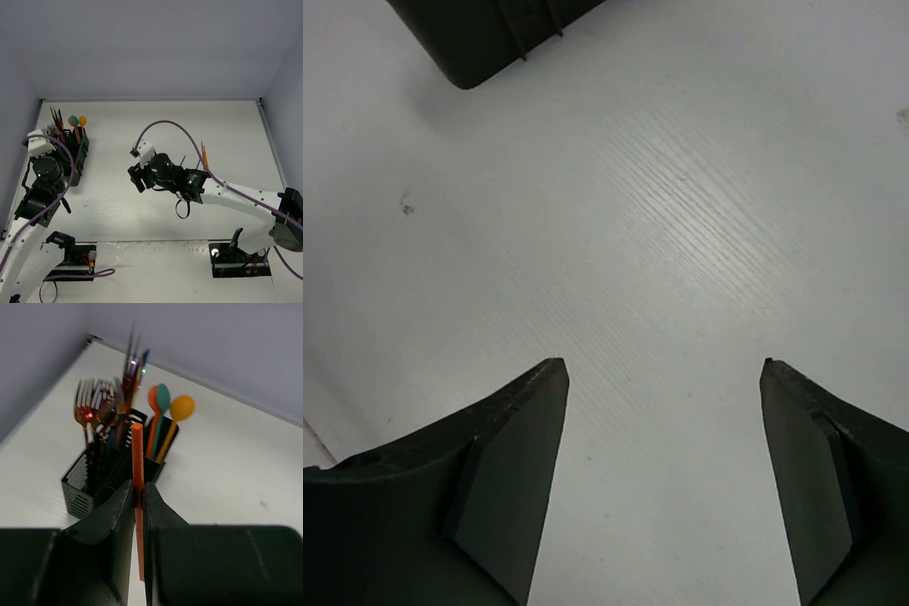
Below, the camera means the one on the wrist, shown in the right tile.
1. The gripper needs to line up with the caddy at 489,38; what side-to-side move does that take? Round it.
From here, 12 cm to the left.
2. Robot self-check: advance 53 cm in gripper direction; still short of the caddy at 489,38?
no
